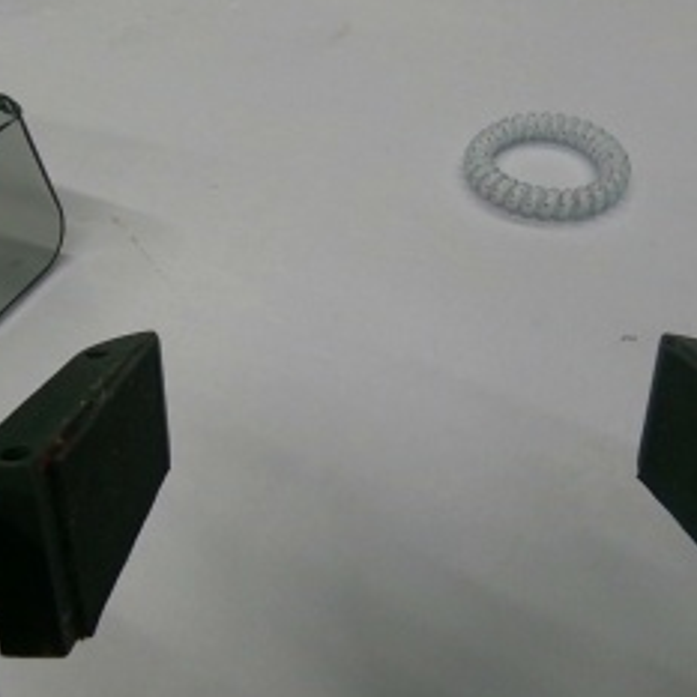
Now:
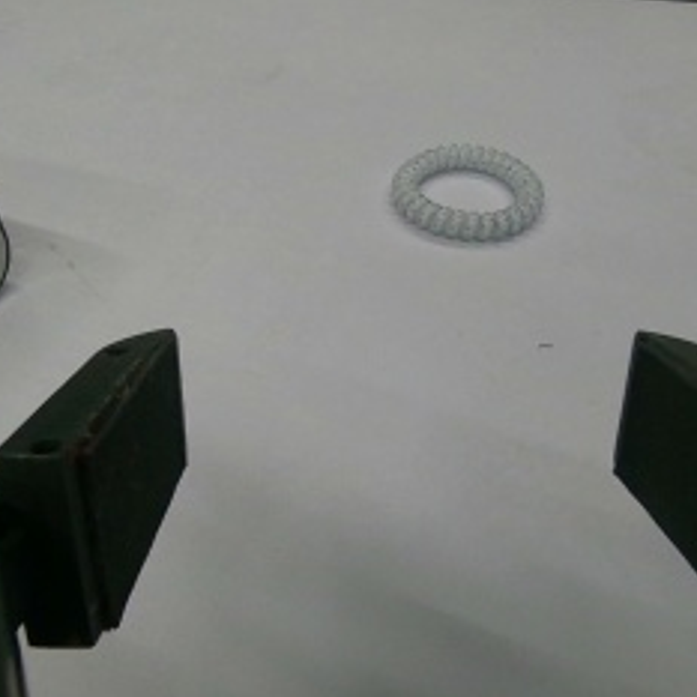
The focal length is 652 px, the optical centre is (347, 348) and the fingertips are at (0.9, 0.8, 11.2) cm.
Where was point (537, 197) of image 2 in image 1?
[623, 171]
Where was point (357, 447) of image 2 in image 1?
[421, 440]
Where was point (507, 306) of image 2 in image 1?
[586, 292]
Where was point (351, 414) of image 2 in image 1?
[415, 405]
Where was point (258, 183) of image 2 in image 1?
[323, 154]
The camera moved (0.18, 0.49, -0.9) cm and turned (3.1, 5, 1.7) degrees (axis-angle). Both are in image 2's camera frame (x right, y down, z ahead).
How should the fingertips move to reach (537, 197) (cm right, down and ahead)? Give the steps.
Match in image 1: (623, 171)
Lens distortion: small
Without the rotation = (623, 171) rotated by (-3.1, -5, -1.7) degrees = (550, 206)
Parallax in x = 550 − 537 = 13 px
Pixels from centre = 550 − 347 = 203 px
Depth = (focal length × move right − pixels from centre × move ahead) ÷ parallax = (652 × 0.18 − 203 × (-0.9)) ÷ 13 = (117.36 − (-182.7)) ÷ 13 = 300.06 ÷ 13 = 23.1 cm
Right of the camera = (x − centre x) × depth ÷ focal length = (537 − 347) × 23.1 ÷ 652 = 6.7 cm
Down from the camera = (y − centre y) × depth ÷ focal length = (197 − 348) × 23.1 ÷ 652 = -5.3 cm
From the fingertips = (right, down, depth) − fingertips = (6.7, -5.3, 23.1) − (0.9, 0.8, 11.2) = (5.8, -6.1, 11.9) cm
Between the fingers? no
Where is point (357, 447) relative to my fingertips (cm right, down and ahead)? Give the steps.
Match in image 1: (421, 440)
Lens distortion: small
Without the rotation = (421, 440) rotated by (-3.1, -5, -1.7) degrees = (367, 474)
Parallax in y = 474 − 447 = 27 px
Pixels from centre = 474 − 348 = 126 px
Depth = (focal length × move down − pixels from centre × move ahead) ÷ parallax = (652 × 0.49 − 126 × (-0.9)) ÷ 27 = (319.48 − (-113.4)) ÷ 27 = 432.88 ÷ 27 = 16.0 cm
Right of the camera = (x − centre x) × depth ÷ focal length = (357 − 347) × 16.0 ÷ 652 = 0.2 cm
Down from the camera = (y − centre y) × depth ÷ focal length = (447 − 348) × 16.0 ÷ 652 = 2.4 cm
From the fingertips = (right, down, depth) − fingertips = (0.2, 2.4, 16.0) − (0.9, 0.8, 11.2) = (-0.7, 1.6, 4.8) cm
Between the fingers? no
